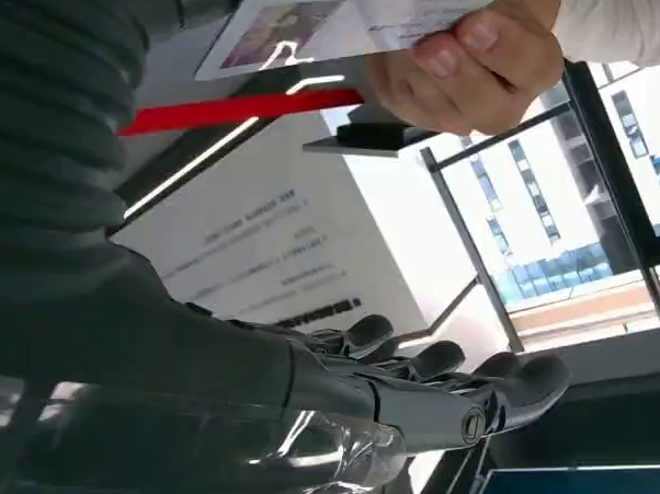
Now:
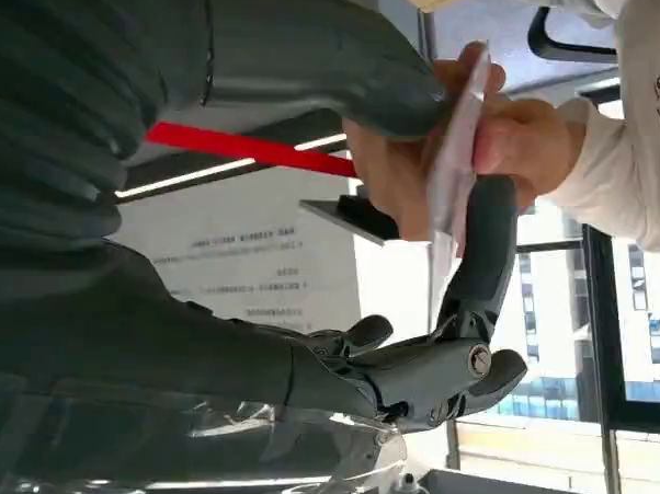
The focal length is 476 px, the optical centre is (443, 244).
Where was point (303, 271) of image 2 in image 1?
[317, 226]
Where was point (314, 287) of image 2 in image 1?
[334, 237]
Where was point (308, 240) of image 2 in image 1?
[311, 196]
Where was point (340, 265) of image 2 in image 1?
[349, 209]
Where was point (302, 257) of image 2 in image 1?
[312, 214]
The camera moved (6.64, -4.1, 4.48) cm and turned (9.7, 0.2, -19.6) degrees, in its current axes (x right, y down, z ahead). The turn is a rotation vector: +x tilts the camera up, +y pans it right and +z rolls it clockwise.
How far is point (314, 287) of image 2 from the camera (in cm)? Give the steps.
Match in image 1: (334, 237)
Lens distortion: small
Corrected for the turn = (334, 237) rotated by (-9.7, -0.2, 19.6) degrees = (327, 280)
Shift in x = 327 - 314 = 13 px
Pixels from centre = 327 - 443 = -116 px
Depth = (focal length * move right - pixels from centre * move ahead) / shift = (476 * 6.64 - (-116) * 4.48) / 13 = (3160.64 - (-519.68)) / 13 = 3680.32 / 13 = 283.1 cm
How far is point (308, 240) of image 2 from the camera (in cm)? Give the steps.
Match in image 1: (311, 196)
Lens distortion: small
Corrected for the turn = (311, 196) rotated by (-9.7, -0.2, 19.6) degrees = (321, 234)
Shift in x = 321 - 308 = 13 px
Pixels from centre = 321 - 443 = -122 px
Depth = (focal length * move right - pixels from centre * move ahead) / shift = (476 * 6.64 - (-122) * 4.48) / 13 = (3160.64 - (-546.56)) / 13 = 3707.2 / 13 = 285.2 cm
